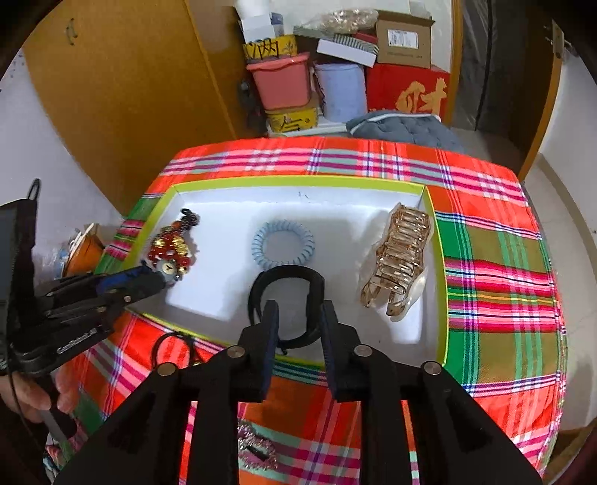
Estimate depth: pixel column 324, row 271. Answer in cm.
About 18.3 centimeters.

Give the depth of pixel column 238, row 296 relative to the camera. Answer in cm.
Estimated at 18.3 centimeters.

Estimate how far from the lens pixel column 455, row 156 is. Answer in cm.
It's roughly 23.7 centimeters from the lens.

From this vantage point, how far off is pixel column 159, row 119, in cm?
Roughly 54.1 centimeters.

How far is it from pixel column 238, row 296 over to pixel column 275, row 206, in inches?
approx 3.9 inches

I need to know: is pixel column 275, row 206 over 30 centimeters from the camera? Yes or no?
No.

